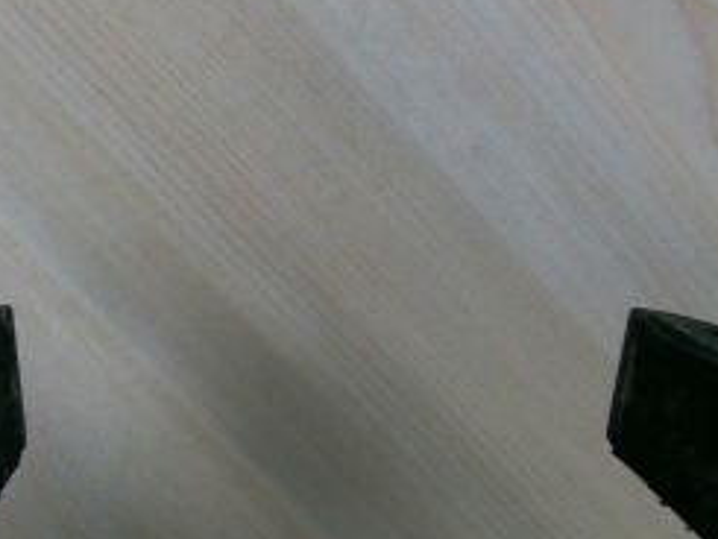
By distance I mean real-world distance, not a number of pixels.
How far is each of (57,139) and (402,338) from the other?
92 millimetres

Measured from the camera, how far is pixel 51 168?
0.135 metres

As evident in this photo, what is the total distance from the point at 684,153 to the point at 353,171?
7.9 centimetres

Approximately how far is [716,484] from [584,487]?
0.087m

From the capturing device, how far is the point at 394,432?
6.08 inches

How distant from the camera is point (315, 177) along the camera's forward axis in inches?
5.79

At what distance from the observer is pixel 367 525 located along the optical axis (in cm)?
15.5

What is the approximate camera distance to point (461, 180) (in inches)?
6.06

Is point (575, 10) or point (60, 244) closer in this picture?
point (60, 244)

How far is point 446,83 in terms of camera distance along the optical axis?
152 millimetres

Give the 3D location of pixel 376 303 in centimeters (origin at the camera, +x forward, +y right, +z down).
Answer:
(15.2, 0.4, 0.8)

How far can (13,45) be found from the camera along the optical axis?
13.2cm

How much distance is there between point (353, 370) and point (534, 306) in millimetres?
46

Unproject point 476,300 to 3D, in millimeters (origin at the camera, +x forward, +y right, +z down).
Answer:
(156, 27, 7)

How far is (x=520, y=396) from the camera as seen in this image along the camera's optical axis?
16.0 cm

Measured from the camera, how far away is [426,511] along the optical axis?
0.157 m

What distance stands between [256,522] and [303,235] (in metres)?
0.070

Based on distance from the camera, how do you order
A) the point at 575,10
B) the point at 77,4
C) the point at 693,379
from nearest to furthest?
the point at 693,379 < the point at 77,4 < the point at 575,10

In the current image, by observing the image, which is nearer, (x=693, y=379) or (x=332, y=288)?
(x=693, y=379)

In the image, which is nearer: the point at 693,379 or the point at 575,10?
the point at 693,379

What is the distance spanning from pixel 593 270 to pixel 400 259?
0.154ft

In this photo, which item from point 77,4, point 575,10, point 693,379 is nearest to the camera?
point 693,379

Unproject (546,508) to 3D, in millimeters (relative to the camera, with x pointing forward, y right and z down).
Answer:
(163, 45, 59)
